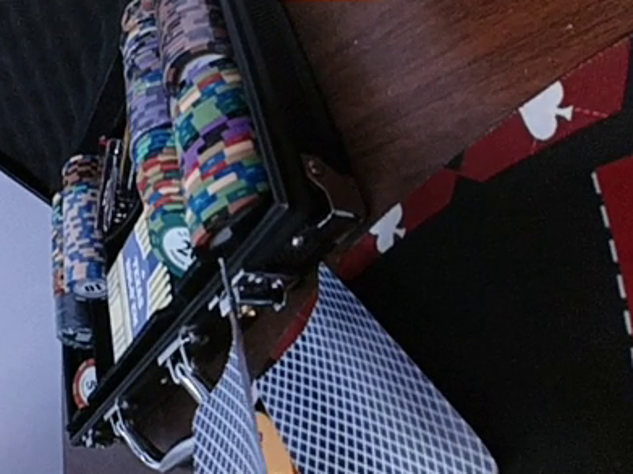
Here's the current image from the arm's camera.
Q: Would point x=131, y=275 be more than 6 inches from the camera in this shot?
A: yes
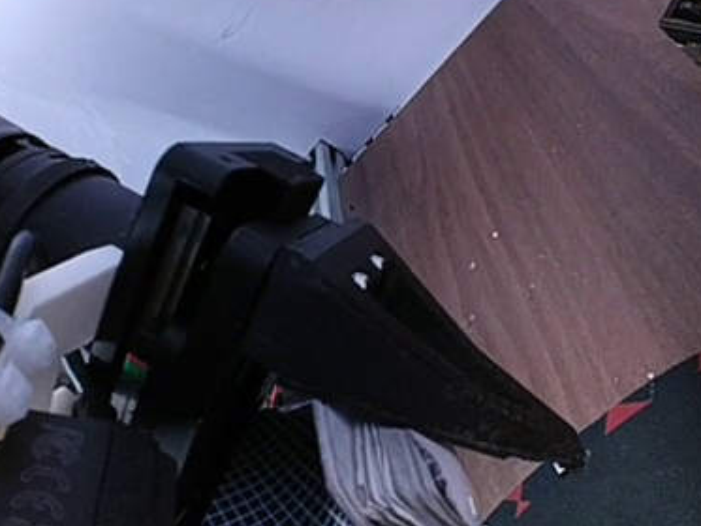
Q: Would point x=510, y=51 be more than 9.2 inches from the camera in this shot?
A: yes
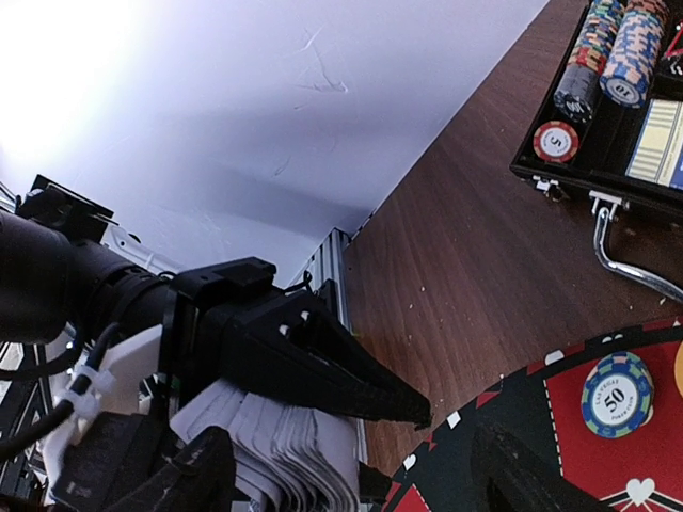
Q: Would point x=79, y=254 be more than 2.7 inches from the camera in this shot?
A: yes
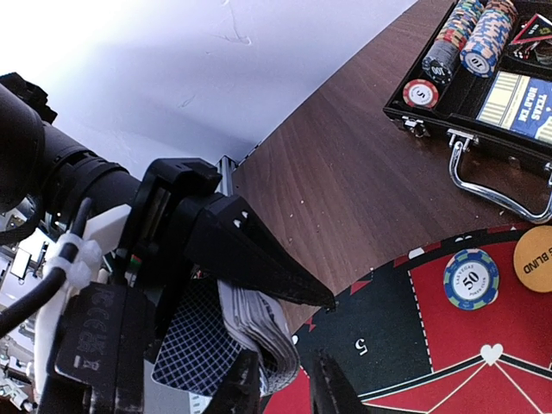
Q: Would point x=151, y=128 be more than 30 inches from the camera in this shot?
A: no
